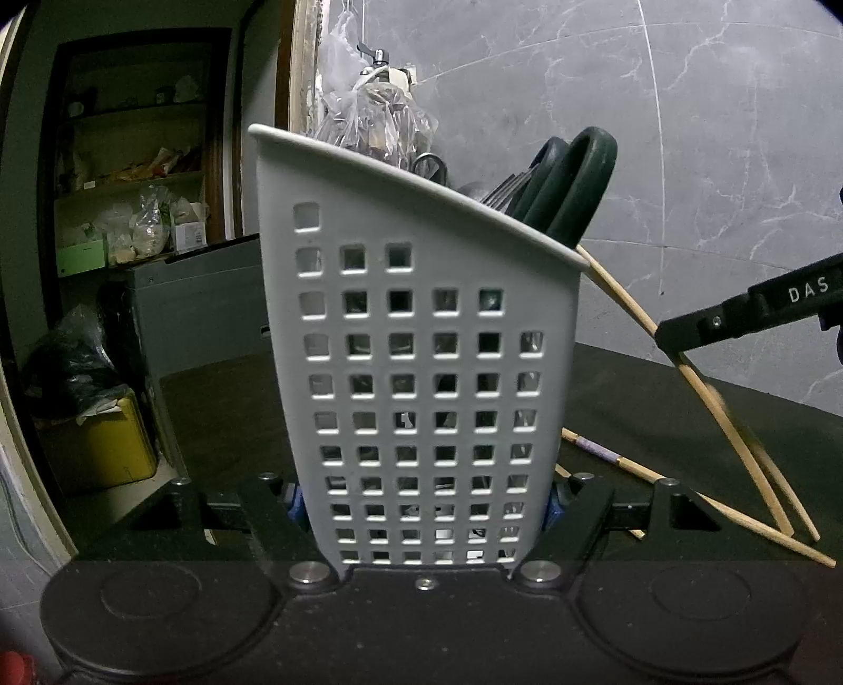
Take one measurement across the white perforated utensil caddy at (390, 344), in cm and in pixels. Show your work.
Actual span ≈ 6.7 cm
Edges: (273, 349), (574, 337)
Apparent span = √((574 − 273)² + (349 − 337)²) = 301 px
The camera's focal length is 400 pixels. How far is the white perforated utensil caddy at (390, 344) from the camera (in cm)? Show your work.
Distance = focal length × actual span ÷ apparent span = 400 × 6.7 ÷ 301 = 8.9 cm
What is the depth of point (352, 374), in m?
0.085
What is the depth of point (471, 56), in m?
0.500
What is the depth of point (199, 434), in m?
0.287
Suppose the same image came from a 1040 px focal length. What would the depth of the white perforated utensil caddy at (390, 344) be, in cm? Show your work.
Distance = focal length × actual span ÷ apparent span = 1040 × 6.7 ÷ 301 = 23.1 cm
